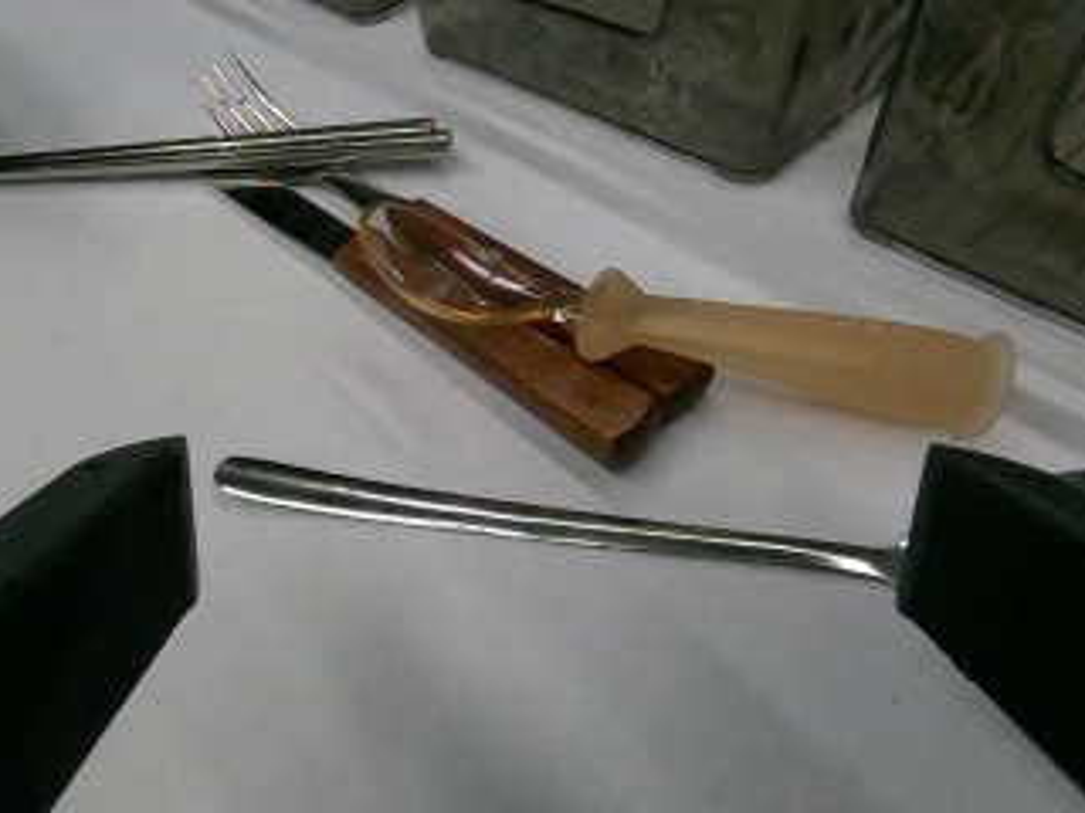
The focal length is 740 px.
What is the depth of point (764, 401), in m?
0.155
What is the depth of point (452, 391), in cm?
16.8
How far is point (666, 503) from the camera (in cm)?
14.3
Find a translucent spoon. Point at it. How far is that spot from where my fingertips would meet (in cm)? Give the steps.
Where the fingertips would meet: pixel (528, 450), depth ≈ 11.2 cm
Translucent spoon: pixel (896, 370), depth ≈ 13.7 cm
Ahead = object depth - fingertip depth = 13.7 - 11.2 = 2.5 cm
Right of the fingertips ≈ 7.1 cm
Down from the fingertips ≈ -1.3 cm
Distance = √(ahead² + right² + down²) = √(2.5² + 7.1² + (-1.3)²) = 7.6 cm
